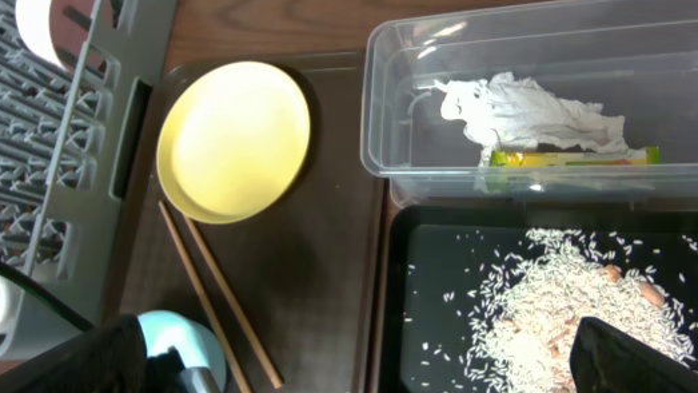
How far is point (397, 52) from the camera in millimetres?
371

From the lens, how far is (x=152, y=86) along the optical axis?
0.538 meters

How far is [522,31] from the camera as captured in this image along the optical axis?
1.156 ft

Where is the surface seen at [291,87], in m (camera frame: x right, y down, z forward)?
(-0.061, -0.116, 0.463)

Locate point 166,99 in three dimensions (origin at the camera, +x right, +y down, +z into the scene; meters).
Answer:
(-0.222, -0.118, 0.527)

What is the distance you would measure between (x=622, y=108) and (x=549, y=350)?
218mm

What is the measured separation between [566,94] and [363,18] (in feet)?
0.754

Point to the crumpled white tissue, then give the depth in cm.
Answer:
(515, 103), 38.0 cm

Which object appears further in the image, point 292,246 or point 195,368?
point 292,246

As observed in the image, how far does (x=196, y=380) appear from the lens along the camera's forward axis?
269 mm

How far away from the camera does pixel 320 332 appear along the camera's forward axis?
0.402 metres

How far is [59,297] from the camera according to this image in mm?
426

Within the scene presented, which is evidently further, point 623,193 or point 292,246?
point 292,246

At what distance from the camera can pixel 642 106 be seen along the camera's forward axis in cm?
37.1

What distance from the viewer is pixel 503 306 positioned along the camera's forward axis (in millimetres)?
363

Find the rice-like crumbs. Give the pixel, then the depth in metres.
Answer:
(549, 296), 0.354 metres

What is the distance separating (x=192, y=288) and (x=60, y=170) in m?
0.177

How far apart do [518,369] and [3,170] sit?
65.6 cm

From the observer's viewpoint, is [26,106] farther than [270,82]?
Yes
